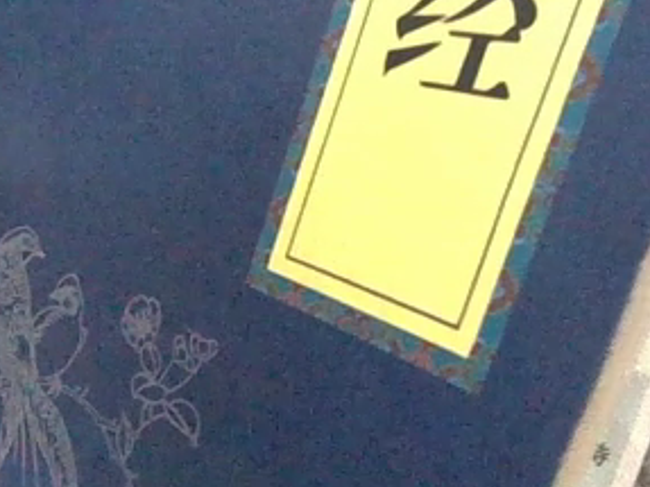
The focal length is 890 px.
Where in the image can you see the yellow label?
(510,60)

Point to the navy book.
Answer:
(218,216)

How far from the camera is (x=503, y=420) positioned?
78mm

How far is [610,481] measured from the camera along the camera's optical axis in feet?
0.368

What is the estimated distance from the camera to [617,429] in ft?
0.369

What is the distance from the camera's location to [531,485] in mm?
76

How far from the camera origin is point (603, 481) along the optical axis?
11.3 cm

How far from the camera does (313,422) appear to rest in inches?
3.60

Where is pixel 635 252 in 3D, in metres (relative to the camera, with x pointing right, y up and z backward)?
(0.024, -0.001, -0.072)

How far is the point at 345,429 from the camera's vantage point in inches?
3.50

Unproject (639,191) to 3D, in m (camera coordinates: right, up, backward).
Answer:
(0.025, 0.004, -0.072)

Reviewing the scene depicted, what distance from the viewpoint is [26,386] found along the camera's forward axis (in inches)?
4.84
